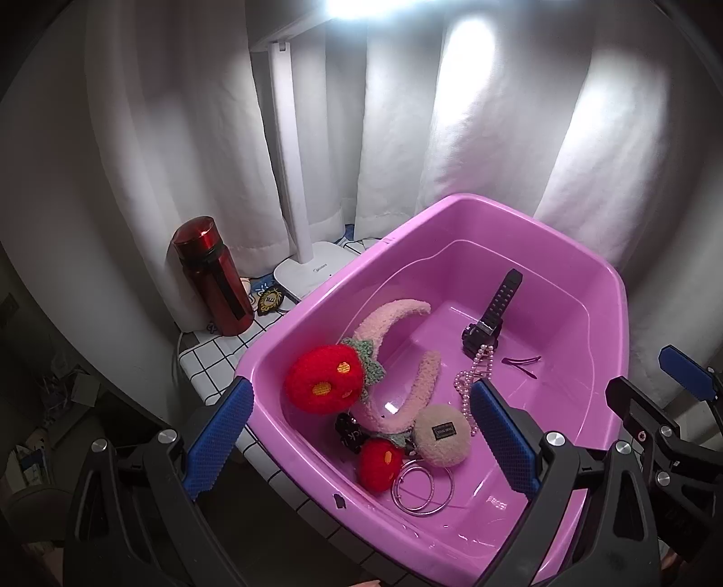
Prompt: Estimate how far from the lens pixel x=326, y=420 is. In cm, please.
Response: Its depth is about 29.3 cm.

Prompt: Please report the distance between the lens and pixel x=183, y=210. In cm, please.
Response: Roughly 35.4 cm.

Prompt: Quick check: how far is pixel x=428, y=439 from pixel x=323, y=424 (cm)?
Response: It comes to 11.7 cm.

